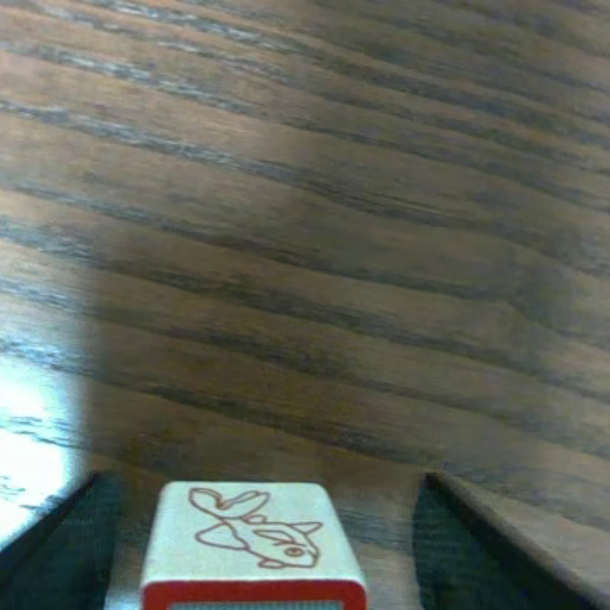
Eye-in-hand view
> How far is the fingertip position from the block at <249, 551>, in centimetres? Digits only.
2.1
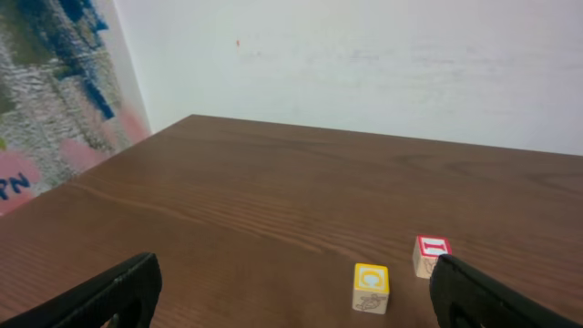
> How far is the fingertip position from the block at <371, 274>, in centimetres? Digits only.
19.9
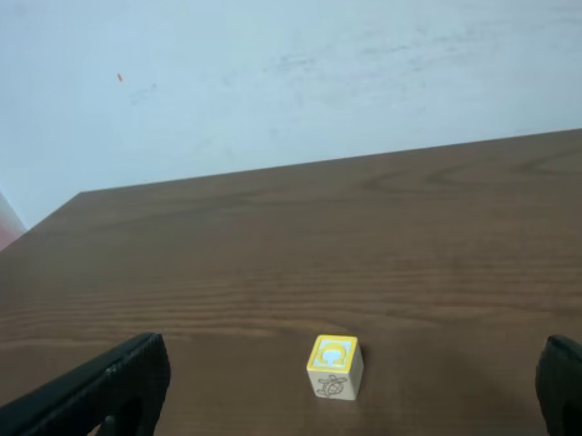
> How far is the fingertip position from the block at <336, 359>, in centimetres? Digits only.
18.2
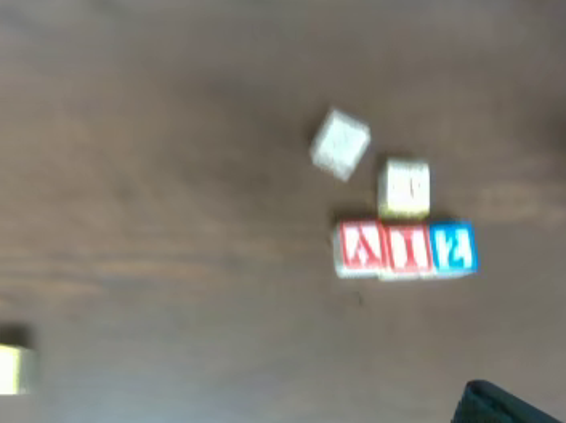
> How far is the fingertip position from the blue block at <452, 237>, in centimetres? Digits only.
30.9
